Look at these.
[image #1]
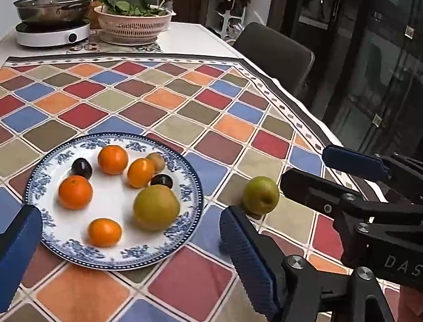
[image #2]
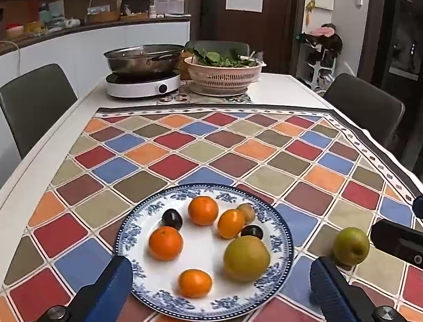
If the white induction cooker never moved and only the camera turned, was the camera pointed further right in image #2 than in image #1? no
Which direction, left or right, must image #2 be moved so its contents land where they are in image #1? left
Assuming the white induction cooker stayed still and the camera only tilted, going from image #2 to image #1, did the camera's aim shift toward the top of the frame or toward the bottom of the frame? toward the bottom of the frame
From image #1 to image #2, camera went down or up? up
